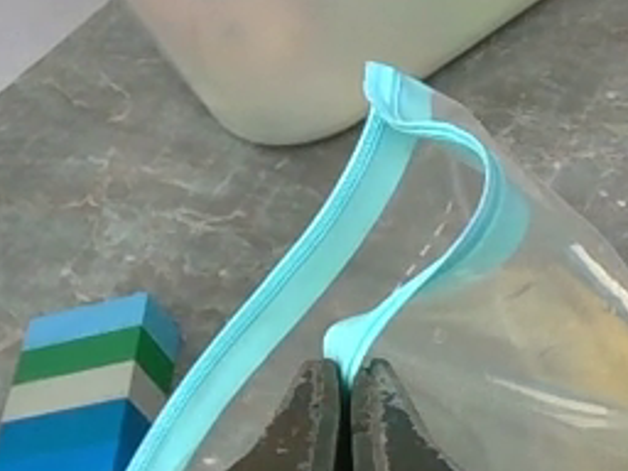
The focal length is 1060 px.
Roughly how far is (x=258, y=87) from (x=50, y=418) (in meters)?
0.184

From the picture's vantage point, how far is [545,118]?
50.5 centimetres

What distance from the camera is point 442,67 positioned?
1.823ft

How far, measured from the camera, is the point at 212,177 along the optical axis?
57.6 cm

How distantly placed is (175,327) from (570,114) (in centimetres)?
21.2

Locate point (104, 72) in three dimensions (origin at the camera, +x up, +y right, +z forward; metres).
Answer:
(0.105, -0.134, 0.691)

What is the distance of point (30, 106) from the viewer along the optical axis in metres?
0.700

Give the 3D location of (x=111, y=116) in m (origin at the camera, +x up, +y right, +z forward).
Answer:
(0.072, -0.123, 0.653)

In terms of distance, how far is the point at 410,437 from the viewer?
11.2 centimetres

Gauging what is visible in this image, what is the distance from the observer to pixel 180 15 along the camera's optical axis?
486 mm

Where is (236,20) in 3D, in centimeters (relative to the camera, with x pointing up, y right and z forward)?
(9.6, -3.4, 48.0)

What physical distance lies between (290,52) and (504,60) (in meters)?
0.118

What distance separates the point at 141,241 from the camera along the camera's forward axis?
0.563 metres

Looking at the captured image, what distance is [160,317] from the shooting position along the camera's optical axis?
0.489 m

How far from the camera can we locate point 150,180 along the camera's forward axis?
1.950 ft

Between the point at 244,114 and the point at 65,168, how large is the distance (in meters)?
0.146
